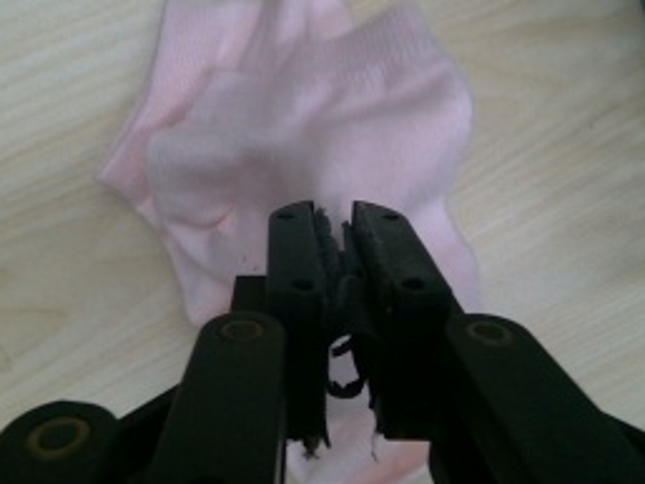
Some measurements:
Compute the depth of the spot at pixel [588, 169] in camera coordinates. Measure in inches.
about 7.7 inches

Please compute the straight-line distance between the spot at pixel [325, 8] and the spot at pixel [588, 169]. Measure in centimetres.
about 10.8 centimetres

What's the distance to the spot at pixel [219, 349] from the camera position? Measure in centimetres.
about 6.8 centimetres

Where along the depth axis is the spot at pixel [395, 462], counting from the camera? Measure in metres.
about 0.196 metres

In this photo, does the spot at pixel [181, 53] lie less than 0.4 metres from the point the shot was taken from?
yes

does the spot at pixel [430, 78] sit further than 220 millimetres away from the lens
no

